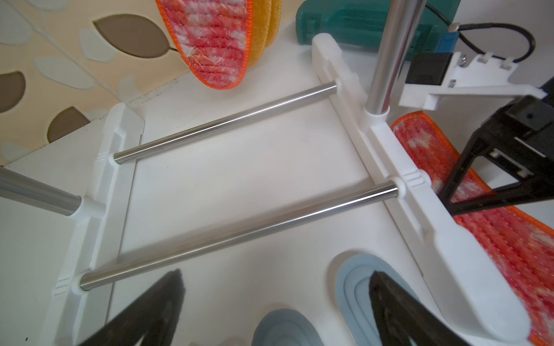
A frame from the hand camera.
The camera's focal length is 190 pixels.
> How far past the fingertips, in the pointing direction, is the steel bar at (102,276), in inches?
Approximately 2.9 inches.
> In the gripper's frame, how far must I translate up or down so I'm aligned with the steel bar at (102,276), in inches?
Down 3.8 inches.
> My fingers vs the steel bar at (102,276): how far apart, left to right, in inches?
Left 7.3 inches.
